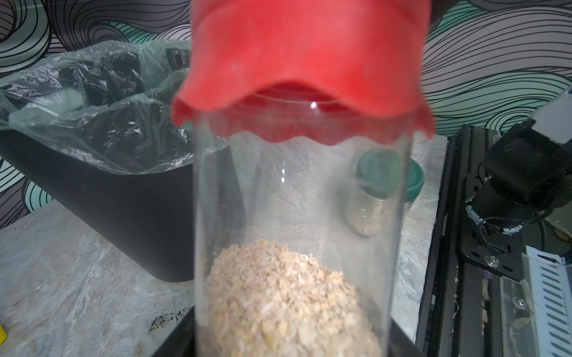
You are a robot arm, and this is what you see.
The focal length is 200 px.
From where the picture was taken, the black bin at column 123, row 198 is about 18 cm away.
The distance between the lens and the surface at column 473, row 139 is 49 cm.
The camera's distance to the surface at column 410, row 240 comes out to 33 cm.
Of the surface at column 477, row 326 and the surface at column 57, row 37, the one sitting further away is the surface at column 57, row 37.
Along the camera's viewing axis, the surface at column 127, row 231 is 22 cm out.
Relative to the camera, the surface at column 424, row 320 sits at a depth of 26 cm.
